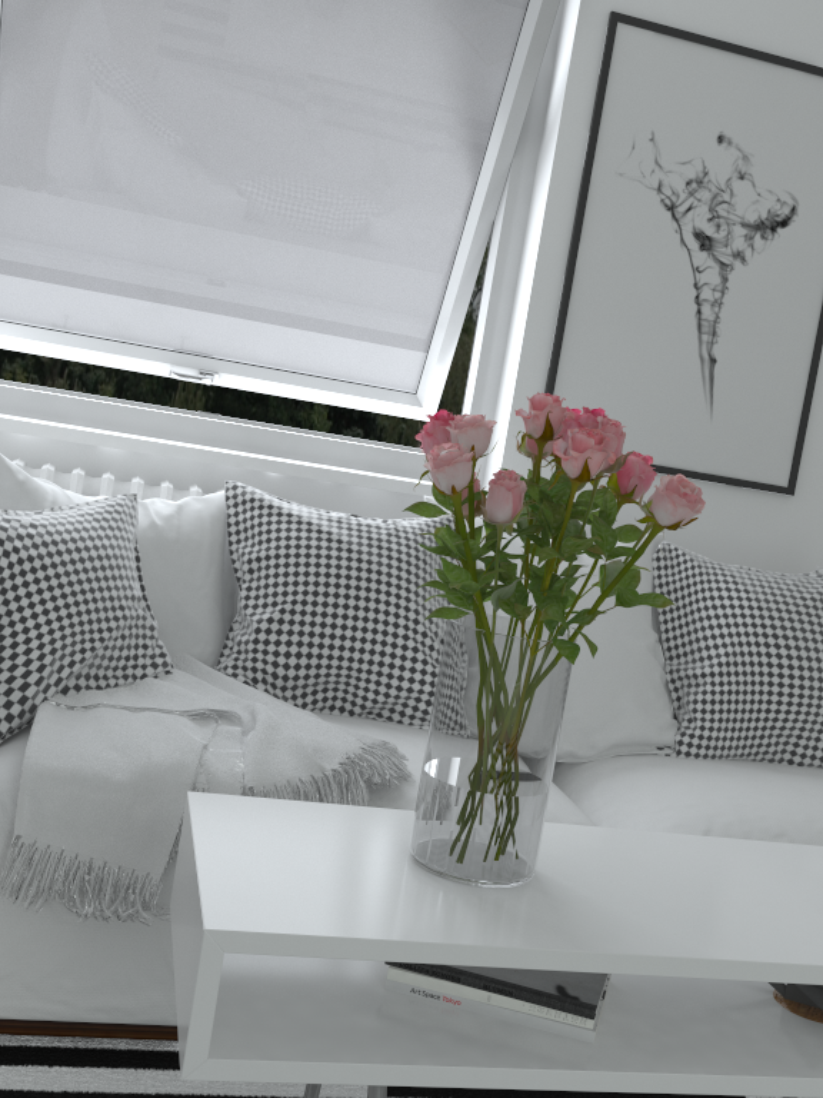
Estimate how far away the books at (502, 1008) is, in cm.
158.9
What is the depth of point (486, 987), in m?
1.583
